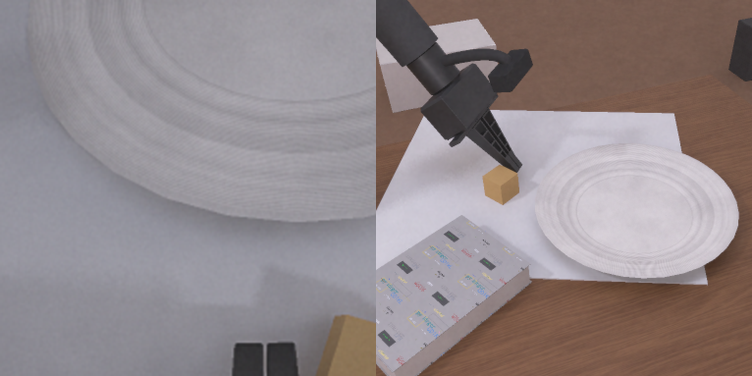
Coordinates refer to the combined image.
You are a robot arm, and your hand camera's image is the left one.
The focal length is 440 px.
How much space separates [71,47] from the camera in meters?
0.190

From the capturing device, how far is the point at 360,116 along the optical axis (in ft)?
0.525

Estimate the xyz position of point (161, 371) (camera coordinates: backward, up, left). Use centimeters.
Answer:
(-15.5, -6.9, 1.2)

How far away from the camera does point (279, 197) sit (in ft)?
0.474

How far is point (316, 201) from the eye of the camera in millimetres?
141

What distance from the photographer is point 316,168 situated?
0.491 ft

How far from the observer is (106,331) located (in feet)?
0.540

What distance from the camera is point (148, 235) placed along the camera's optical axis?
172 mm

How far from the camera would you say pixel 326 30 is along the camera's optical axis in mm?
179

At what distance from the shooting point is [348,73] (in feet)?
0.560

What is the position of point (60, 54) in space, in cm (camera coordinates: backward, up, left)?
(-18.8, 6.0, 5.9)

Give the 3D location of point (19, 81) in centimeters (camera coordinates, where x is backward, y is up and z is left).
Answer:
(-21.3, 5.5, 8.8)
